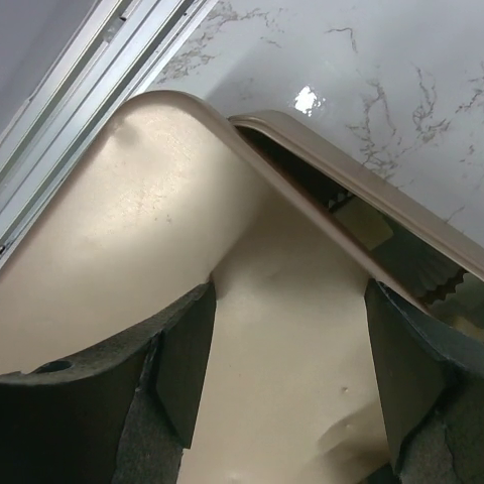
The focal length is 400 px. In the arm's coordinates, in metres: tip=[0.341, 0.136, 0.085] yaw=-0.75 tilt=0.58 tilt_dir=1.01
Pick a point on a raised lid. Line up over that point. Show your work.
Raised lid: at (166, 222)
Where the gripper would land: (291, 285)
Gap right in the picture ≈ -0.044 m
Gap up in the picture ≈ 0.026 m
Picture right, in the arm's axes = (cos(yaw), sin(yaw)) = (cos(-0.75), sin(-0.75)) = (0.732, -0.682)
Picture up, in the arm's axes = (-sin(yaw), cos(yaw)) = (0.682, 0.732)
Move = gap right * picture right + gap up * picture up = -0.044 * (0.732, -0.682) + 0.026 * (0.682, 0.732) = (-0.014, 0.049) m
Target = tip + move = (0.341, 0.136) + (-0.014, 0.049) = (0.327, 0.185) m
Distance to move = sqrt((-0.014)^2 + 0.049^2) = 0.051 m
Lined up to begin with (within 0.02 m)? 0.051 >= 0.02, so no
